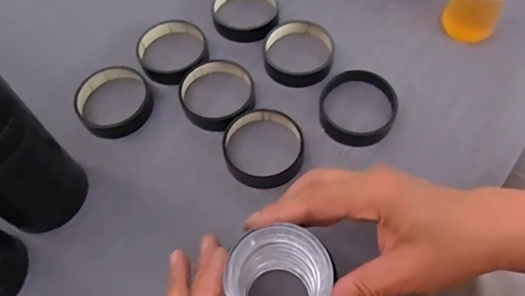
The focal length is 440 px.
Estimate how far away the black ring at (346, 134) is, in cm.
39.9
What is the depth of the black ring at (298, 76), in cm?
43.3
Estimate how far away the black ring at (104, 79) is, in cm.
41.2
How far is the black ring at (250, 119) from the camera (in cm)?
38.1
